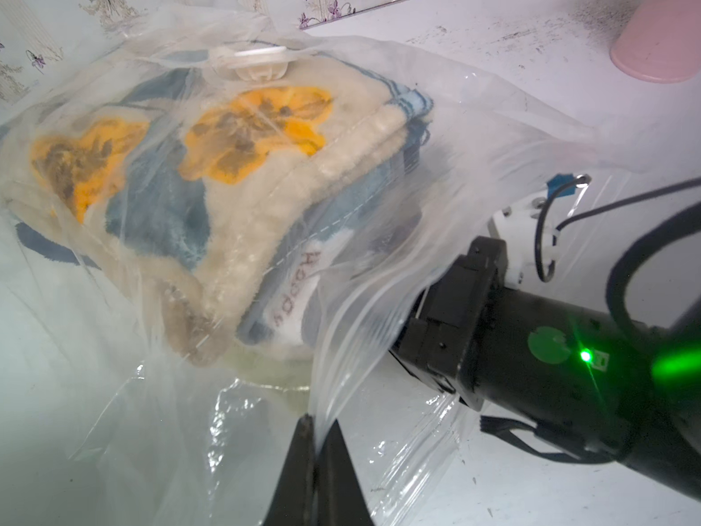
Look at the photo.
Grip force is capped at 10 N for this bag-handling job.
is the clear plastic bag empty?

No, there's fabric inside.

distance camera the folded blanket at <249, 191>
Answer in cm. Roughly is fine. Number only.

16

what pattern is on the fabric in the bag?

It has orange flower shapes with dark markings on a cream and blue background.

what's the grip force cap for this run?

The grip force cap is 10 N.

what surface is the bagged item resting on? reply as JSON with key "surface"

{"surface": "white tabletop"}

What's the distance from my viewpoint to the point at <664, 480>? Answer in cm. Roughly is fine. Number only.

12

